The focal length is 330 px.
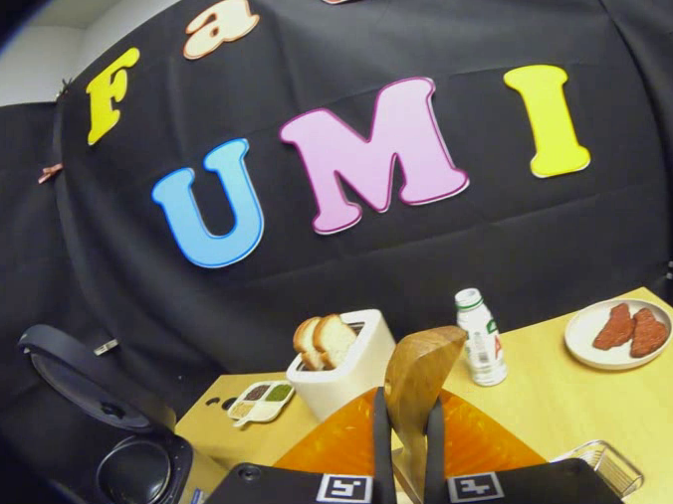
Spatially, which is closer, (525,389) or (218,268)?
(525,389)

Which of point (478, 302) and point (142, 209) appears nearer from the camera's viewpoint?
point (478, 302)

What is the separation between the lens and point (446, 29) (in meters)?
0.541

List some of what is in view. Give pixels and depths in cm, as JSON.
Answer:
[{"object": "wooden spoon", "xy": [419, 375], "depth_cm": 10.5}]

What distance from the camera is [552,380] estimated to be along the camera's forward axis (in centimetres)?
38.7

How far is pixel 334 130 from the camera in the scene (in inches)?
25.86

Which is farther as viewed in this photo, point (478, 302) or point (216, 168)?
point (216, 168)

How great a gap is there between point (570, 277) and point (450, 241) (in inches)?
13.15

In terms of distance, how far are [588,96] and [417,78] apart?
1.416ft

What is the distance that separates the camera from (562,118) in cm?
53.2

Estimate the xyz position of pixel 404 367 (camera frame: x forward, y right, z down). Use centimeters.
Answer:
(10.7, 2.3, 4.8)

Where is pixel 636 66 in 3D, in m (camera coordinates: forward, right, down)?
(0.404, 0.757, -0.592)

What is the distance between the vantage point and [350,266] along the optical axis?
726 mm

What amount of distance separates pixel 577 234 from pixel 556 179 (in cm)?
16.2

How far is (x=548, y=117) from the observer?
0.542 m

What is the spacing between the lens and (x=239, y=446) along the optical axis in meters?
0.496

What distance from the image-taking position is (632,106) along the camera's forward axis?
0.458m

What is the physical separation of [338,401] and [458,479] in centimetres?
42.0
